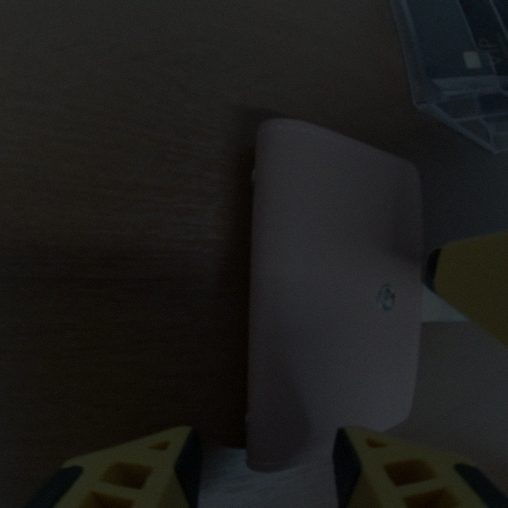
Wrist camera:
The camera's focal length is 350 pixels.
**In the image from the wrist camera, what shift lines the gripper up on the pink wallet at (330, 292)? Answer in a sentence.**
Centering the claw on the pink wallet at (330, 292) means moving it 0.5 inches to the right and 1.2 inches up.

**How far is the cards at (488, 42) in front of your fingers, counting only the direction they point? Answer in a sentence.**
The along-axis distance from the fingertips to the cards at (488, 42) works out to 4.2 inches.

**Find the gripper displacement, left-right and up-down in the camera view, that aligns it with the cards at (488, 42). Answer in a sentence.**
You point straight at the cards at (488, 42) after moving 4.3 inches to the right and 5.1 inches up.

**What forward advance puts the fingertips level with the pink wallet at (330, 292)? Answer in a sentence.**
Along the tool axis, the pink wallet at (330, 292) sits beyond the tool tip by 1.1 inches.

